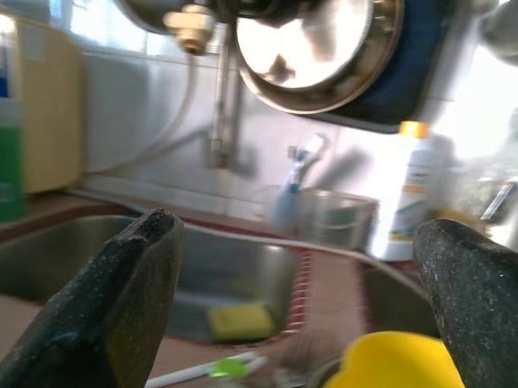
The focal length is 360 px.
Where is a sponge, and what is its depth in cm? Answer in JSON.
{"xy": [242, 322], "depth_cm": 59.5}
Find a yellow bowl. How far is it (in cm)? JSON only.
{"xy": [398, 378], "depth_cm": 24.0}
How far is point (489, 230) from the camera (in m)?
0.587
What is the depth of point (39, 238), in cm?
53.4
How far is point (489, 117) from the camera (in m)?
0.604
